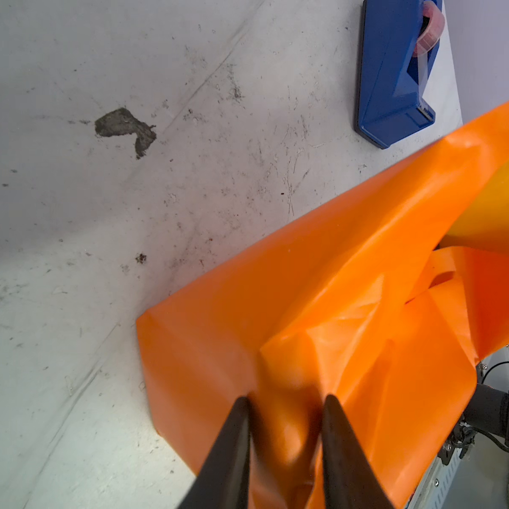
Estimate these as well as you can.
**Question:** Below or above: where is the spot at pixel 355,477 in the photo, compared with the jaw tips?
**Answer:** below

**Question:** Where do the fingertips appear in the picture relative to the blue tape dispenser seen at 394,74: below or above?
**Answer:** below

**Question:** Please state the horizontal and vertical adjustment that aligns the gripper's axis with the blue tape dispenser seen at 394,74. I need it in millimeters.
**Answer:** right: 112 mm, up: 107 mm

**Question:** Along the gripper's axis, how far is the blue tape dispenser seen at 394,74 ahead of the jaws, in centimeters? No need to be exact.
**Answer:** about 27 cm

